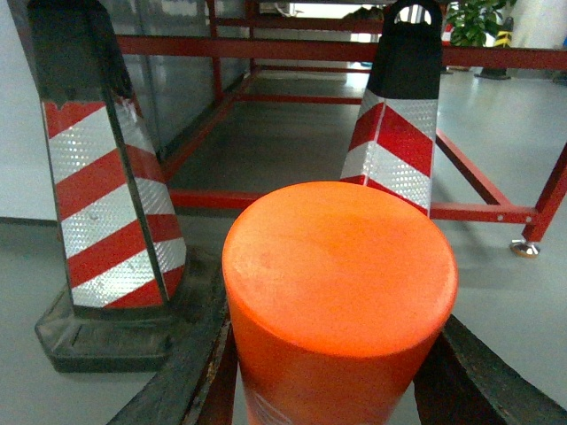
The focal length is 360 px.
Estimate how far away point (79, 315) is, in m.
0.713
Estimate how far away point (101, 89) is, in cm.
54.0
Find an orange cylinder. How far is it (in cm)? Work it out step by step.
Location: (341, 274)
Endpoints: (229, 303), (453, 303)
Size in the image = 453 − 229 = 224 px
True size ≈ 4.0 cm
Distance from the camera = focal length × true size ÷ size in the image = 360 × 4.0 ÷ 224 = 6.4 cm
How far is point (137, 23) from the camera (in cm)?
123.6
